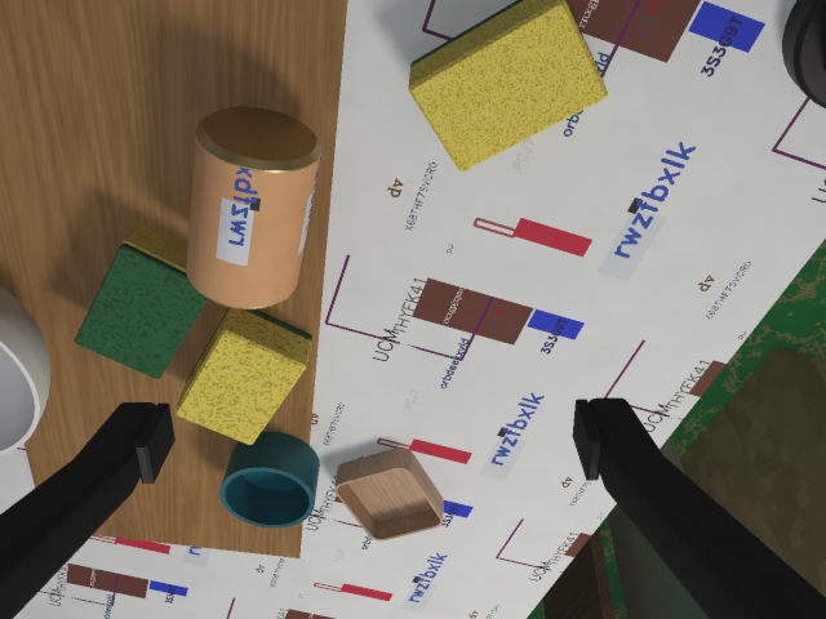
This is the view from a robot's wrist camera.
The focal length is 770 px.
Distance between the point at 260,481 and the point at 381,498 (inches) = 4.4
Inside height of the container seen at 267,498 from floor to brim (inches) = 1.5
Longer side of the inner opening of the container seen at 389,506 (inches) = 3.3
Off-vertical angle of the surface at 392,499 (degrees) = 90
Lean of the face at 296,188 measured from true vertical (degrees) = 41
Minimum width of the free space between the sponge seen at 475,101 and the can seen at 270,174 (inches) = 2.6
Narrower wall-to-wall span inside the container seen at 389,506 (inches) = 2.7
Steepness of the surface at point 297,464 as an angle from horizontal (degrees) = 88
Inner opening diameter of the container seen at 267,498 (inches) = 2.9
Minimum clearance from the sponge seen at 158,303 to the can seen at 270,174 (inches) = 0.4
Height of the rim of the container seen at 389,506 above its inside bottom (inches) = 0.8
